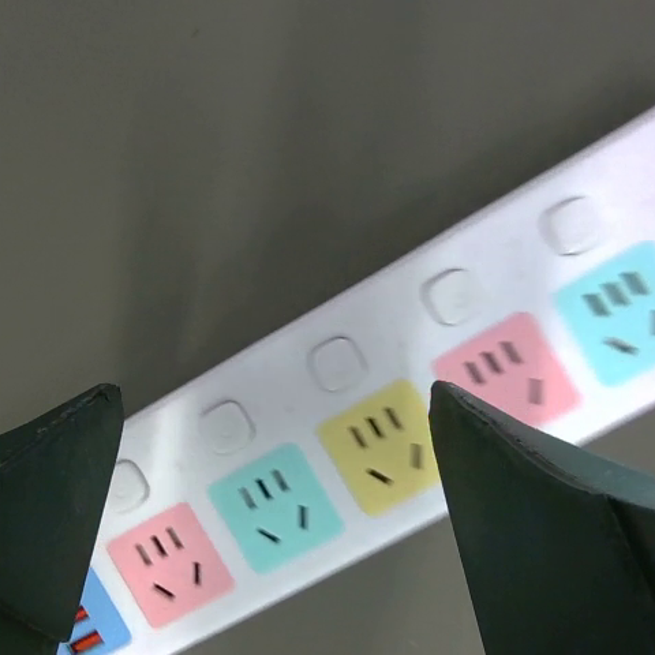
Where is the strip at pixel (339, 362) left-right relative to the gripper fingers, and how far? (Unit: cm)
right 2.0
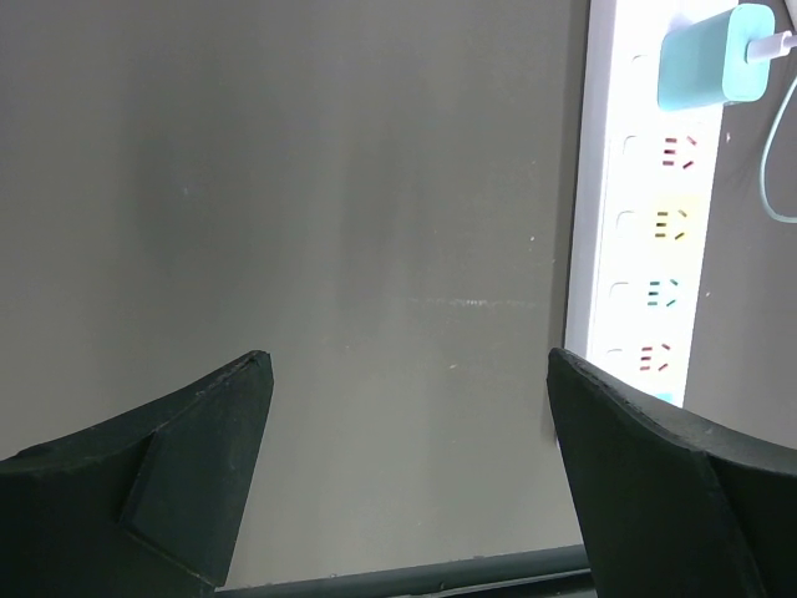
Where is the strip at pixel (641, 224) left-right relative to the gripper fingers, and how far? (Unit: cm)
right 13.6
